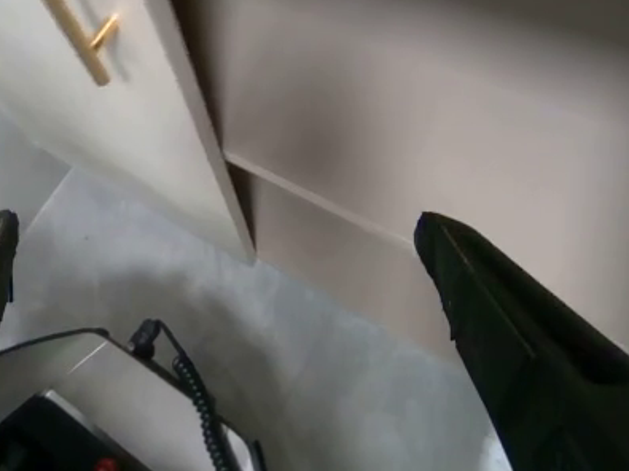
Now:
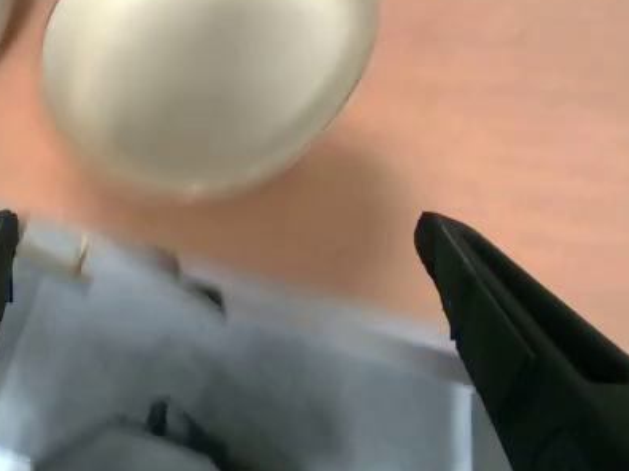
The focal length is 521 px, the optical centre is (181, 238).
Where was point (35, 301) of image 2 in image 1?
[47, 200]
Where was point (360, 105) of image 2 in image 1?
out of view
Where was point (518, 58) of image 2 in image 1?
out of view
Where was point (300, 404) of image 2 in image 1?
[310, 380]
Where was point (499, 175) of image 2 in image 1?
out of view
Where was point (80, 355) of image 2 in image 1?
[82, 269]
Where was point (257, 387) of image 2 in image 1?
[266, 349]
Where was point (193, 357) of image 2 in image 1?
[204, 299]
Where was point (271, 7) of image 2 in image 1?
out of view
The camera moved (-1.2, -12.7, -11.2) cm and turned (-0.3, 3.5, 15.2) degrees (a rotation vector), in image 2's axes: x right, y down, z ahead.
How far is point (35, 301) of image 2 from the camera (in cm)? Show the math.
Same point in image 1: (47, 200)
Lens distortion: small
Corrected for the turn = (47, 200) rotated by (0.3, -3.5, -15.2) degrees = (7, 238)
Shift in y = 238 - 301 = -63 px
Pixels from centre = 238 - 238 = 0 px
Depth = (focal length · move down - pixels from centre · move ahead) / shift = (521 · (-12.7) - 0 · (-11.2)) / (-63) = (-6616.7 - 0) / (-63) = -6616.7 / (-63) = 105.0 cm
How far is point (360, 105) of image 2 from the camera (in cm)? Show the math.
Same point in image 1: out of view, so can't triangulate
Depth by eye ≈ 21.1 cm
